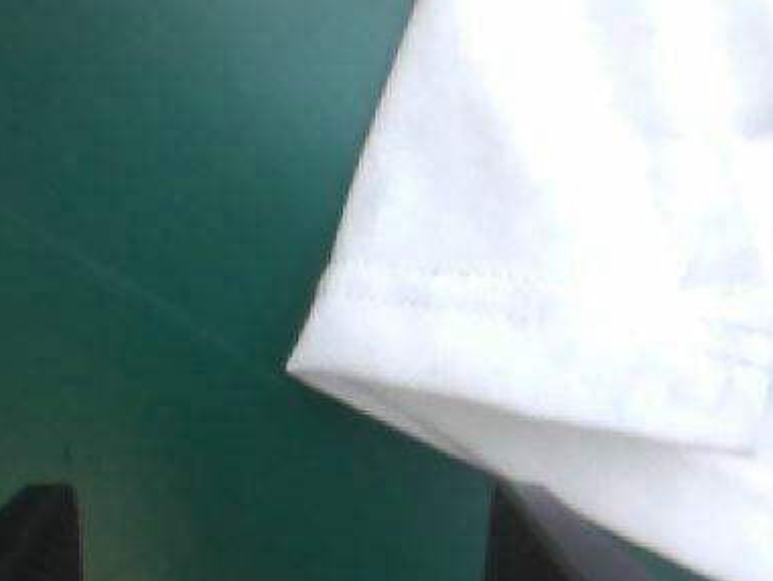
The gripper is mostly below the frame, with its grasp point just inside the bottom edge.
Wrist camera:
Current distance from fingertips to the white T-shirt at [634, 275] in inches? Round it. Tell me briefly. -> Around 4 inches to the white T-shirt.
